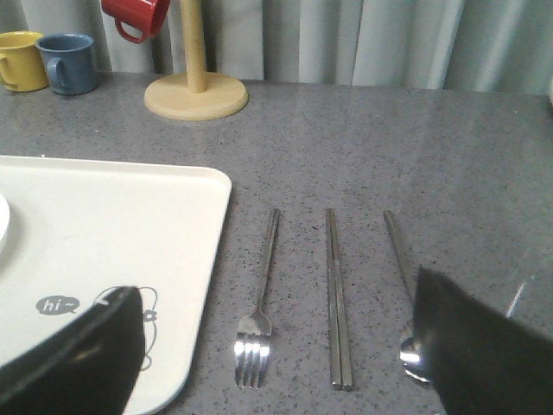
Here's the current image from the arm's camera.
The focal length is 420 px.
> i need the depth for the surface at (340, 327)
approximately 32.0 cm
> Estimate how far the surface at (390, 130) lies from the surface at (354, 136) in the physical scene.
approximately 5.3 cm
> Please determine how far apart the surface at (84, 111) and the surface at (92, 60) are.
approximately 9.3 cm
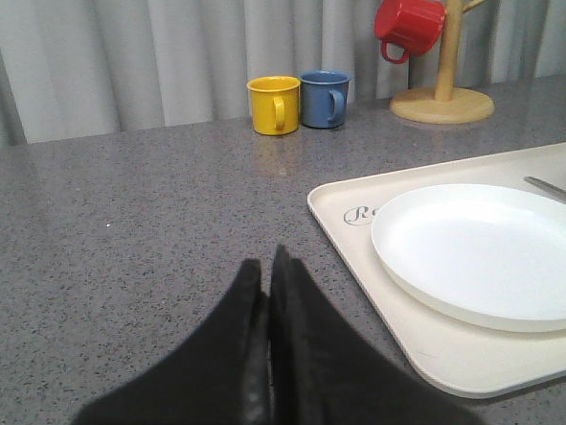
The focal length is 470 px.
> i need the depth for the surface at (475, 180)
approximately 50.6 cm
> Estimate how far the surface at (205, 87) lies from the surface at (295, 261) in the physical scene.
approximately 62.9 cm
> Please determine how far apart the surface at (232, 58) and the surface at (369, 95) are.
approximately 24.3 cm
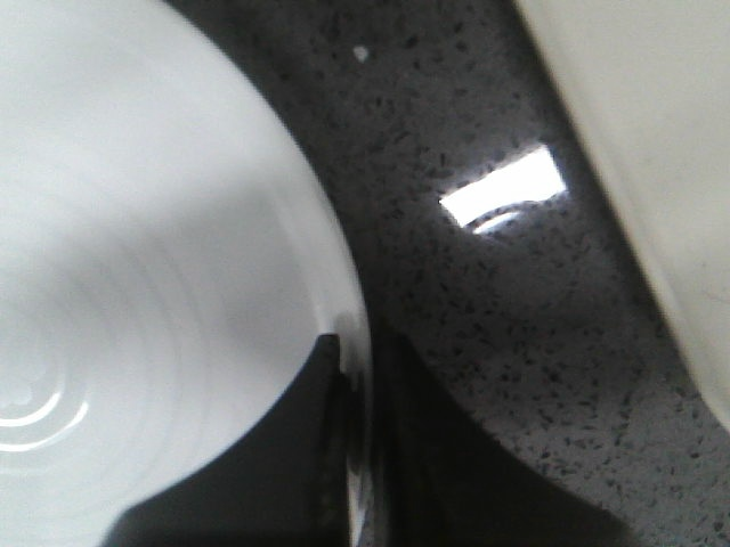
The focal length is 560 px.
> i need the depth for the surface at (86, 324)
approximately 12.9 cm
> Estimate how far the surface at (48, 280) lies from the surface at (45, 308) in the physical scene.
approximately 0.7 cm
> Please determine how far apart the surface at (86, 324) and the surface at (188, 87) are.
approximately 5.9 cm
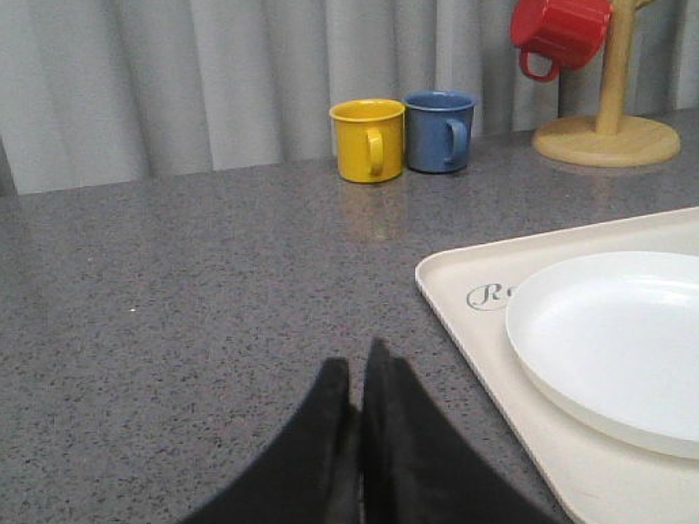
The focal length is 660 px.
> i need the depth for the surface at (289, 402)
approximately 37.1 cm
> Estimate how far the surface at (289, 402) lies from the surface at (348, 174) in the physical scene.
approximately 34.4 cm
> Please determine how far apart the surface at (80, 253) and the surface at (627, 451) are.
approximately 44.7 cm
